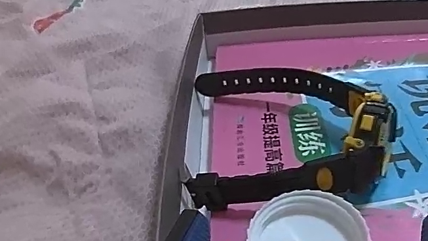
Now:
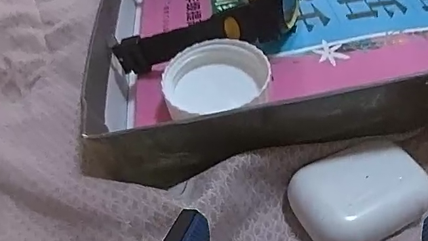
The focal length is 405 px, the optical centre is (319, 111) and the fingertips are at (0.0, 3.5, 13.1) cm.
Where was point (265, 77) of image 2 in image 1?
out of view
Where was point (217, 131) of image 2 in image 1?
out of view
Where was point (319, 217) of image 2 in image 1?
out of view
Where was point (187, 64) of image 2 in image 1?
[273, 215]
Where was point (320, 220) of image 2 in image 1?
out of view
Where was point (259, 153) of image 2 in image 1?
out of view
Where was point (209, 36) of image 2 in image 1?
[299, 186]
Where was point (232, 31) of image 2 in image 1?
[324, 181]
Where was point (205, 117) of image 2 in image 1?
out of view
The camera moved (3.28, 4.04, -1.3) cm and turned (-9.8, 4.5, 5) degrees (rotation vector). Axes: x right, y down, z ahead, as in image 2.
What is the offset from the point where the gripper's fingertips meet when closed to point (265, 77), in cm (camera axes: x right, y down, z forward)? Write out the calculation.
Match in image 1: out of view, so can't triangulate
Depth ≈ 18.1 cm
Right of the camera = (x - centre x) × depth / focal length = (265 - 319) × 18.1 / 405 = -2.4 cm
Down from the camera = (y - centre y) × depth / focal length = (77 - 111) × 18.1 / 405 = -1.5 cm
Offset = (right, down, depth) - fingertips = (-2.4, -1.5, 18.1) - (0.0, 3.5, 13.1) = (-2.4, -5.0, 5.0) cm
Would the fingertips close on that exact spot? no
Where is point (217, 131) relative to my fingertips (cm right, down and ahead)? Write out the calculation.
Match in image 1: out of view, so can't triangulate
Depth ≈ 15.1 cm
Right of the camera = (x - centre x) × depth / focal length = (217 - 319) × 15.1 / 405 = -3.8 cm
Down from the camera = (y - centre y) × depth / focal length = (131 - 111) × 15.1 / 405 = 0.7 cm
Offset = (right, down, depth) - fingertips = (-3.8, 0.7, 15.1) - (0.0, 3.5, 13.1) = (-3.8, -2.8, 2.0) cm
Would the fingertips close on that exact spot? no
